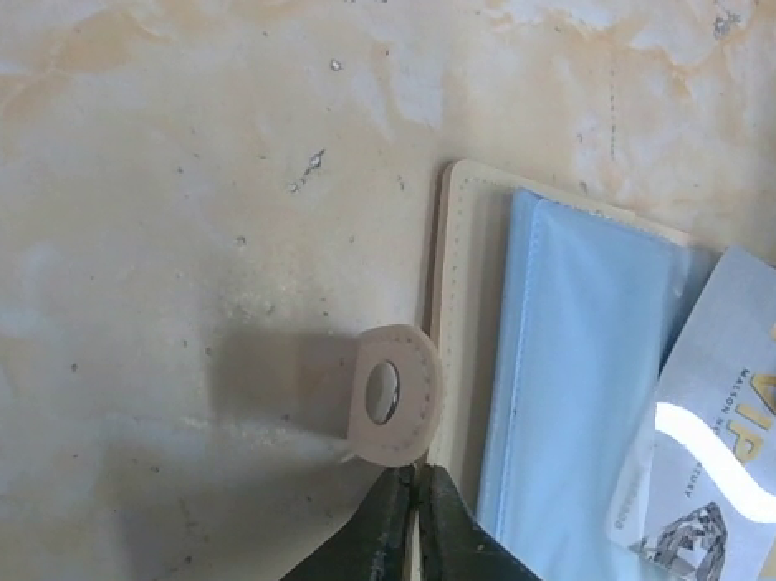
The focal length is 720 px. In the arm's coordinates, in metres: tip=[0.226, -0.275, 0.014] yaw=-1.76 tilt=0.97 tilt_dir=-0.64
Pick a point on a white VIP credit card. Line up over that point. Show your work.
White VIP credit card: pixel (733, 456)
Going straight down, the gripper lands at: (398, 480)
Gap right in the image ≈ 0.098 m
Gap up in the image ≈ -0.001 m
Image right, in the arm's axes = (cos(yaw), sin(yaw)) = (cos(-1.76), sin(-1.76)) = (-0.188, -0.982)
Image up, in the arm's axes = (-sin(yaw), cos(yaw)) = (0.982, -0.188)
Move = gap right * image right + gap up * image up = 0.098 * (-0.188, -0.982) + (-0.001) * (0.982, -0.188) = (-0.019, -0.096) m
Goal = tip + move = (0.226, -0.275) + (-0.019, -0.096) = (0.207, -0.371) m
Length of the move = sqrt((-0.019)^2 + (-0.096)^2) = 0.098 m
Lined up already (within 0.02 m)? 0.098 >= 0.02, so no
